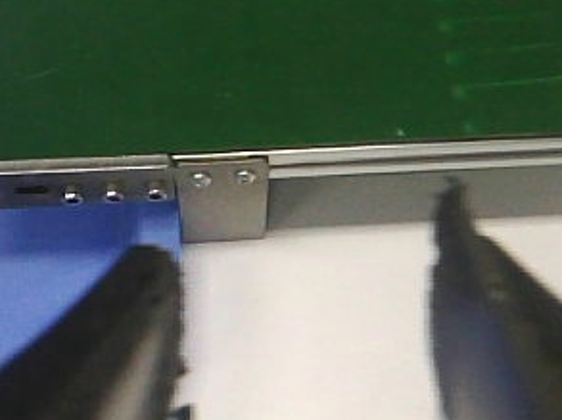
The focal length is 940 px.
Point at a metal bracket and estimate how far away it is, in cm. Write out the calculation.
Location: (221, 190)
Opposite edges: (179, 199), (267, 195)
Size in the image = sqrt((267 - 179)^2 + (199 - 195)^2) = 88 px
Actual size: about 3.2 cm
Distance = focal length * actual size / size in the image = 940 * 3.2 / 88 = 34.2 cm
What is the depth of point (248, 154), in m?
0.327
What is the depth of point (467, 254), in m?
0.107
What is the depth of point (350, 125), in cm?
33.4
